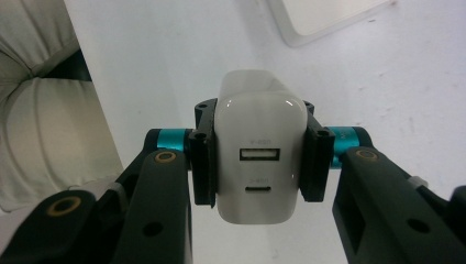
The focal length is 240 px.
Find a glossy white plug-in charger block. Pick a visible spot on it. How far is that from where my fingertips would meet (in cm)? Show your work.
Where the fingertips would meet: at (251, 145), depth ≈ 11.2 cm
Glossy white plug-in charger block: at (261, 113), depth ≈ 8.5 cm
Forward = object depth - fingertip depth = 8.5 - 11.2 = -2.7 cm
Right of the fingertips ≈ 0.1 cm
Down from the fingertips ≈ -1.3 cm
Total distance = sqrt(forward^2 + right^2 + down^2) = sqrt((-2.7)^2 + 0.1^2 + (-1.3)^2) = 3.0 cm
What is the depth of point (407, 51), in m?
0.187
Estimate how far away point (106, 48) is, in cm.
18.7
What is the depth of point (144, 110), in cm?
19.2
